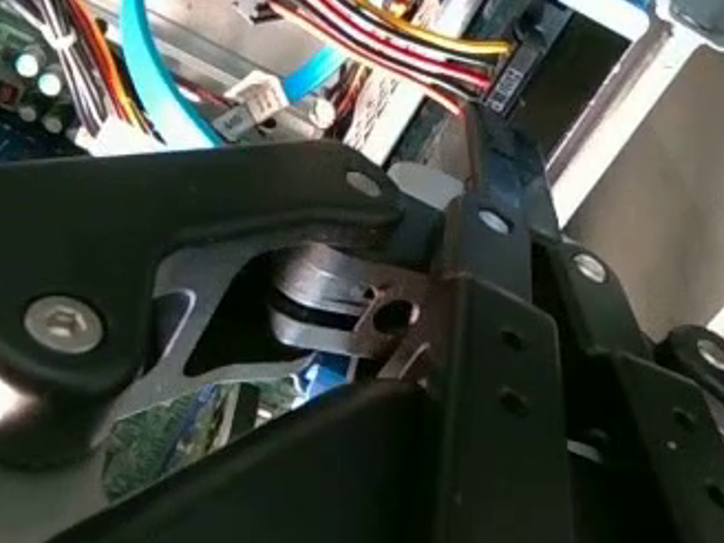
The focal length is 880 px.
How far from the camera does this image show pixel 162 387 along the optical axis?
0.099 metres

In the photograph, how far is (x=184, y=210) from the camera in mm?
93

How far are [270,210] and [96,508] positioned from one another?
3.9 cm

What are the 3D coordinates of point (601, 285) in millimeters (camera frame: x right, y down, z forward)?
(34, 2, 121)

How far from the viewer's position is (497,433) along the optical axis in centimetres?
7.9

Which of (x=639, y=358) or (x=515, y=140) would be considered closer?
(x=639, y=358)

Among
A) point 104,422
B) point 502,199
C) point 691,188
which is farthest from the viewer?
point 691,188

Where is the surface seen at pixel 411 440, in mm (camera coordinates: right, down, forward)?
(5, 16, 84)

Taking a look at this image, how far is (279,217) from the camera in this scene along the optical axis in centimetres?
10.0

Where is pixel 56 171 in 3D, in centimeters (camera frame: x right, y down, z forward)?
(-3.0, -1.0, 8.9)

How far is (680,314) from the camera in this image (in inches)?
9.06

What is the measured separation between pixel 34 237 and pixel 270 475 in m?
0.030

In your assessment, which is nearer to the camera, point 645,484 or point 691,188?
point 645,484

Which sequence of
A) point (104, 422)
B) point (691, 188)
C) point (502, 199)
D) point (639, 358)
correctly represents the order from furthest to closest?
point (691, 188)
point (502, 199)
point (639, 358)
point (104, 422)

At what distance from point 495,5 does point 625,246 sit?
0.434 ft

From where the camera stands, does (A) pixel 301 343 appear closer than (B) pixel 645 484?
No

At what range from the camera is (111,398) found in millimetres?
73

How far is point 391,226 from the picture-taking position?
117 millimetres

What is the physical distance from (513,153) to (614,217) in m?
0.159

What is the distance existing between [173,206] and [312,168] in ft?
0.077

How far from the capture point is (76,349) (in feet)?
0.239

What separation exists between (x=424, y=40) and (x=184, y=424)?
0.285 metres

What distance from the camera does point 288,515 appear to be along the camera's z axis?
0.071 m
